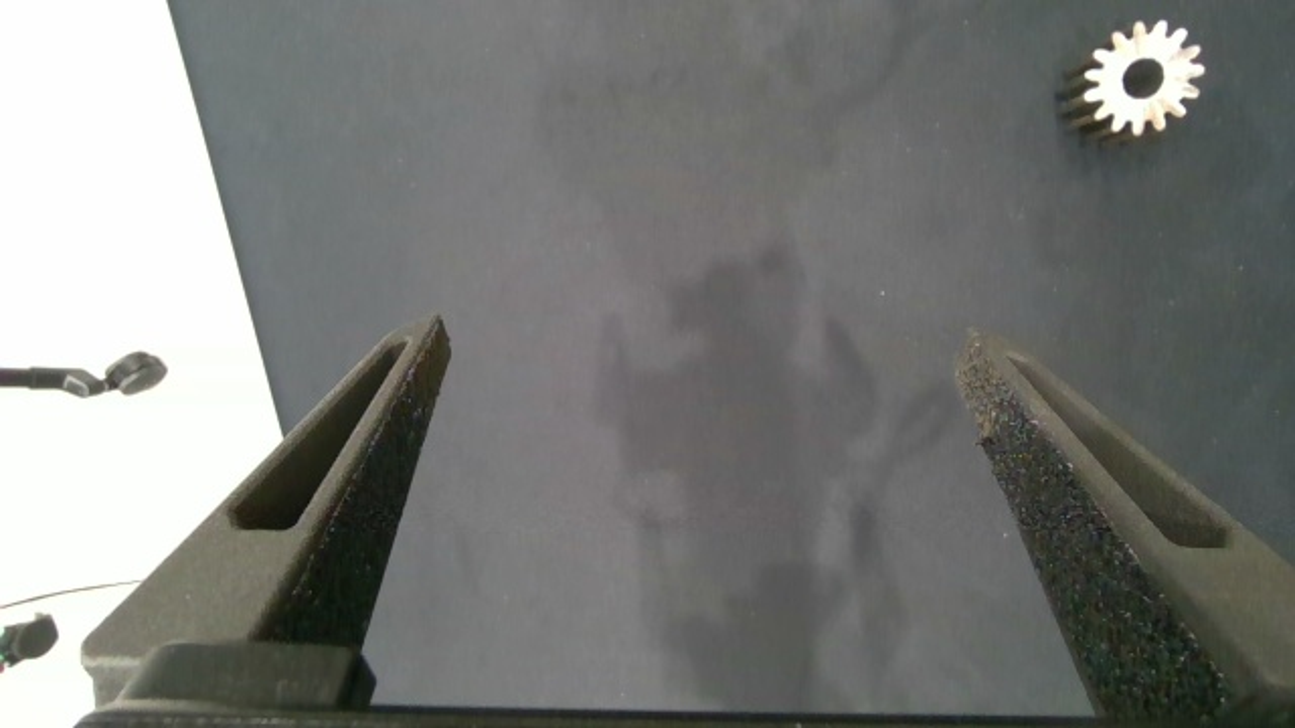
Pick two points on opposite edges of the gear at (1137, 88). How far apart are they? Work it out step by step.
True span ~ 3.7 cm
Opposite edges: (1100, 48), (1164, 116)
Apparent span = sqrt((1164 - 1100)**2 + (116 - 48)**2) = 93 px
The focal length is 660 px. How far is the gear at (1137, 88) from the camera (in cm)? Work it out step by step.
Distance = focal length * true span / apparent span = 660 * 3.7 / 93 = 26.3 cm
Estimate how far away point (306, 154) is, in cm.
33.2
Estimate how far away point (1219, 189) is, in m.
0.281
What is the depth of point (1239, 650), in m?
0.064
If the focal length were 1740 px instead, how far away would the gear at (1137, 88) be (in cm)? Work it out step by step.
Distance = focal length * true span / apparent span = 1740 * 3.7 / 93 = 69.2 cm
